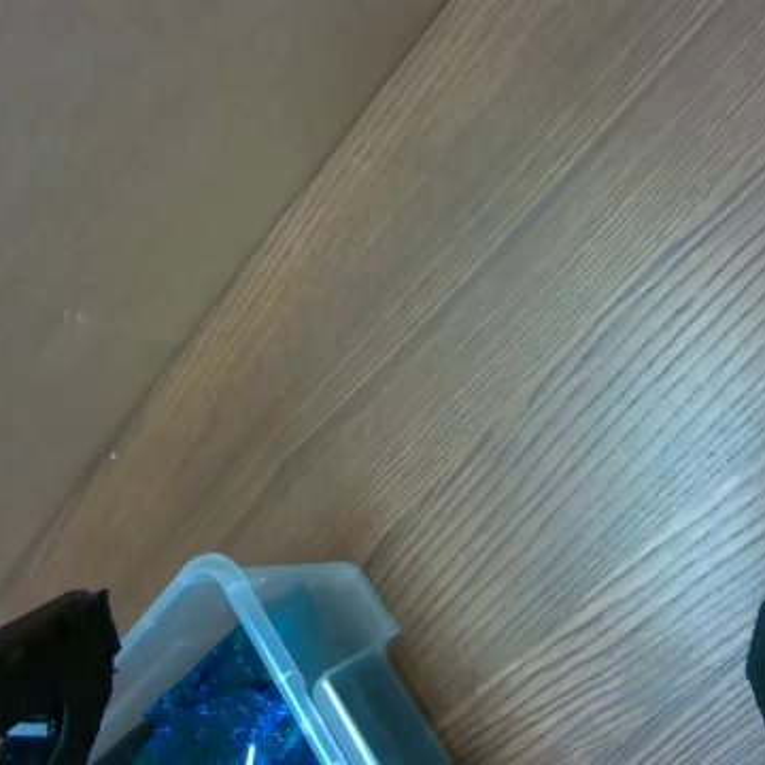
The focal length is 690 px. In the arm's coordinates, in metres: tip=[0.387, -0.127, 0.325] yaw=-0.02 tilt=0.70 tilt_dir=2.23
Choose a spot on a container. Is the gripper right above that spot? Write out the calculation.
Container: at (355, 710)
Going straight down, the gripper lands at: (712, 493)
Offset right in the image ~ -0.185 m
Offset up in the image ~ -0.126 m
Image right, in the arm's axes = (cos(yaw), sin(yaw)) = (cos(-0.02), sin(-0.02)) = (1.000, -0.020)
Image up, in the arm's axes = (-sin(yaw), cos(yaw)) = (0.020, 1.000)
Move = offset right * image right + offset up * image up = -0.185 * (1.000, -0.020) + (-0.126) * (0.020, 1.000) = (-0.188, -0.122) m
New position = tip + move = (0.387, -0.127) + (-0.188, -0.122) = (0.199, -0.249) m
Length of the move = sqrt((-0.188)**2 + (-0.122)**2) = 0.224 m
Lined up (within 0.02 m)? 0.224 >= 0.02, so no
